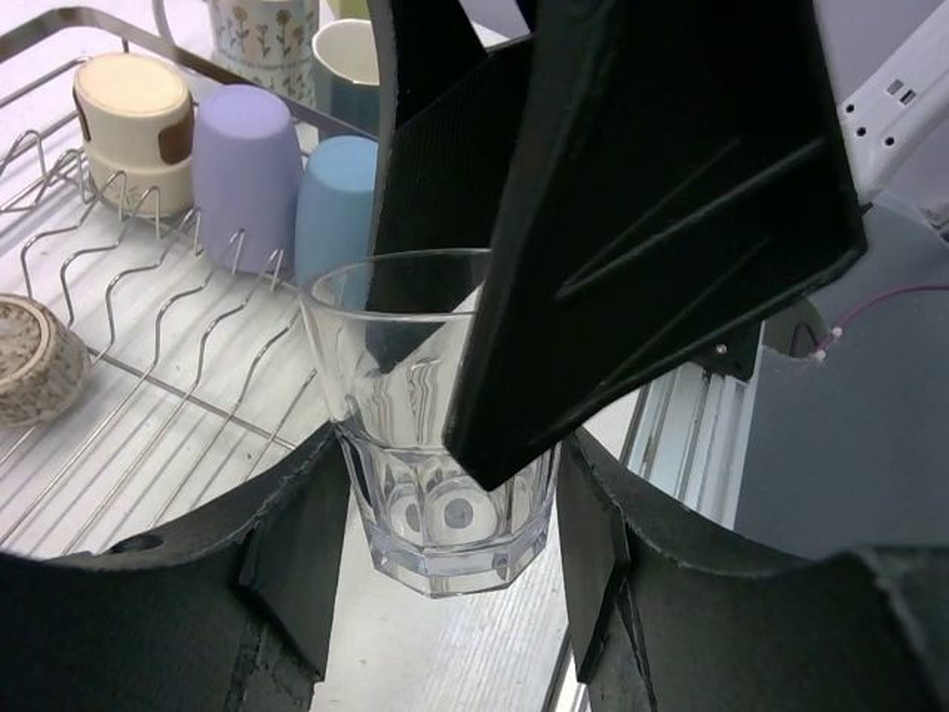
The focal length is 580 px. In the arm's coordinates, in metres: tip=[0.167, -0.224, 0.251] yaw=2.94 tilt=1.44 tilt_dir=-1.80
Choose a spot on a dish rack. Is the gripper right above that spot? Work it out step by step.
Dish rack: at (199, 396)
Spot straight below the gripper: (451, 456)
Offset right in the image ≈ -0.136 m
Offset up in the image ≈ 0.136 m
Image right, in the arm's axes = (cos(yaw), sin(yaw)) = (cos(2.94), sin(2.94)) = (-0.980, 0.200)
Image up, in the arm's axes = (-sin(yaw), cos(yaw)) = (-0.200, -0.980)
Move = offset right · image right + offset up · image up = -0.136 · (-0.980, 0.200) + 0.136 · (-0.200, -0.980) = (0.106, -0.160) m
Target = tip + move = (0.167, -0.224) + (0.106, -0.160) = (0.273, -0.384) m
Distance to move = √(0.106² + (-0.160)²) = 0.192 m
Lined up (within 0.02 m)? 0.192 ≥ 0.02, so no
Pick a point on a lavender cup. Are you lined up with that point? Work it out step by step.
Lavender cup: at (245, 155)
Spot straight below the gripper: (451, 456)
Offset right in the image ≈ -0.112 m
Offset up in the image ≈ 0.230 m
Image right, in the arm's axes = (cos(yaw), sin(yaw)) = (cos(2.94), sin(2.94)) = (-0.980, 0.200)
Image up, in the arm's axes = (-sin(yaw), cos(yaw)) = (-0.200, -0.980)
Move = offset right · image right + offset up · image up = -0.112 · (-0.980, 0.200) + 0.230 · (-0.200, -0.980) = (0.064, -0.248) m
Target = tip + move = (0.167, -0.224) + (0.064, -0.248) = (0.231, -0.472) m
Distance to move = √(0.064² + (-0.248)²) = 0.256 m
Lined up (within 0.02 m)? 0.256 ≥ 0.02, so no
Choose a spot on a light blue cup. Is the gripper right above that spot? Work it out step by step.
Light blue cup: at (334, 203)
Spot straight below the gripper: (451, 456)
Offset right in the image ≈ -0.057 m
Offset up in the image ≈ 0.204 m
Image right, in the arm's axes = (cos(yaw), sin(yaw)) = (cos(2.94), sin(2.94)) = (-0.980, 0.200)
Image up, in the arm's axes = (-sin(yaw), cos(yaw)) = (-0.200, -0.980)
Move = offset right · image right + offset up · image up = -0.057 · (-0.980, 0.200) + 0.204 · (-0.200, -0.980) = (0.015, -0.211) m
Target = tip + move = (0.167, -0.224) + (0.015, -0.211) = (0.182, -0.435) m
Distance to move = √(0.015² + (-0.211)²) = 0.212 m
Lined up (within 0.02 m)? 0.212 ≥ 0.02, so no
